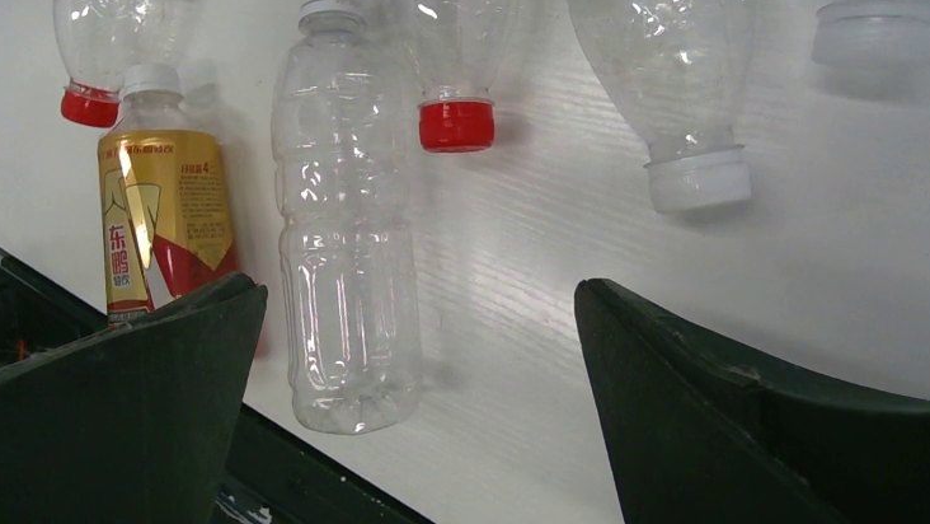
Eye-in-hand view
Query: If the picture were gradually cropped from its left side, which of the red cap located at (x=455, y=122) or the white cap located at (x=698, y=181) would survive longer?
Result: the white cap
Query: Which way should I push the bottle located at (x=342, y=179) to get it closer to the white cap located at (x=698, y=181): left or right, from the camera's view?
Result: right
